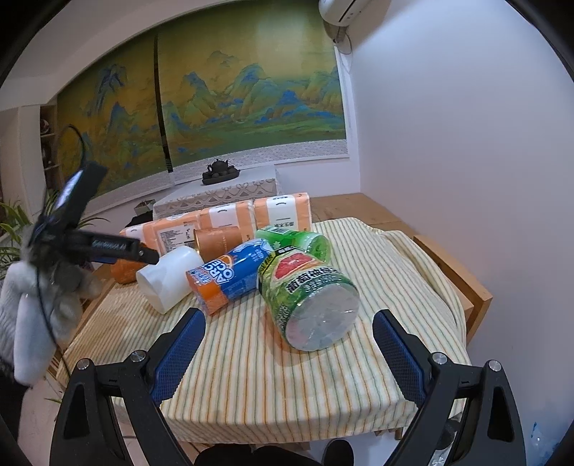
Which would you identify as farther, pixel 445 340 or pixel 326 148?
pixel 326 148

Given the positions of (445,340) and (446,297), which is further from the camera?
(446,297)

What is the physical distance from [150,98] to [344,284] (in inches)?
81.87

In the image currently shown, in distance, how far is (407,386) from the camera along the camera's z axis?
65mm

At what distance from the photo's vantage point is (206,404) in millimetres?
165

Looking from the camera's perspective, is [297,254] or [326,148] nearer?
[297,254]

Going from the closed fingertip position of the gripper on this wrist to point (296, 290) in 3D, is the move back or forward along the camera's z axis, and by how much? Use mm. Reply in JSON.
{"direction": "forward", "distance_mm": 56}

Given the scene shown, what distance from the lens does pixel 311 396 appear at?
0.168 m

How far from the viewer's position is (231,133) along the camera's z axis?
1542mm

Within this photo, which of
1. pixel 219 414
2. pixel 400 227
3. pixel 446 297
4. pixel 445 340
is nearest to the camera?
pixel 219 414

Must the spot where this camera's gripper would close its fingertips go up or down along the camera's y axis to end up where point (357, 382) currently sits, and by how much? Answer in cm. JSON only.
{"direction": "down", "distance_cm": 8.9}

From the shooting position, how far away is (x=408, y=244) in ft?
1.284

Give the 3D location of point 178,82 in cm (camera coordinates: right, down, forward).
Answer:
(-89.2, -135.2, 126.3)

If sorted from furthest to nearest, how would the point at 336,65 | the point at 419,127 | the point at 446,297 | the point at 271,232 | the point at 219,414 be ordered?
the point at 336,65 > the point at 419,127 > the point at 271,232 > the point at 446,297 > the point at 219,414

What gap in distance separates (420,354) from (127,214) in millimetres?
2358

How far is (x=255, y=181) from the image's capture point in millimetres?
1064

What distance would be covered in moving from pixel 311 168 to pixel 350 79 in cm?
87.2

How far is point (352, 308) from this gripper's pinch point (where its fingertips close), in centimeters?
10.2

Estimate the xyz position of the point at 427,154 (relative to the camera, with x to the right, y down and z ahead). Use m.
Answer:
(0.661, -0.447, 0.832)

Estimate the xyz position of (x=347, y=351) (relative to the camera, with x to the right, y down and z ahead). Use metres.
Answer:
(0.063, 0.108, 0.209)

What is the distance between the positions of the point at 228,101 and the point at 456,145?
5.158 ft

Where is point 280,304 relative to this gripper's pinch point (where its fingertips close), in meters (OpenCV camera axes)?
(-0.008, 0.013, 0.060)

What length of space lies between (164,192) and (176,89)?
3.013 ft

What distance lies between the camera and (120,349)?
22.0 cm

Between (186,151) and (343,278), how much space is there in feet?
5.998

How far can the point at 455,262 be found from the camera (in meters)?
0.342

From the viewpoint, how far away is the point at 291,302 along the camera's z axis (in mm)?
181
